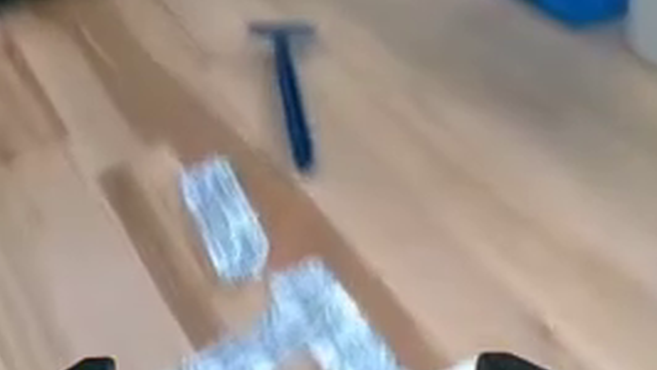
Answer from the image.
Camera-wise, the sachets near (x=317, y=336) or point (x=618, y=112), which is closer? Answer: the sachets near (x=317, y=336)
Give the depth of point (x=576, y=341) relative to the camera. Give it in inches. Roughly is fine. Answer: 13 in
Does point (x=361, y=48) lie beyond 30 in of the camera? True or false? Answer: false
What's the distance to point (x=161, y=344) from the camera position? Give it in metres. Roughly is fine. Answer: 0.35 m
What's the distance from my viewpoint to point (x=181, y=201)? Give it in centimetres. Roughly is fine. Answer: 41 cm
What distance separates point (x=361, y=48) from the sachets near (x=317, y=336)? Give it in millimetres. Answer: 205 mm
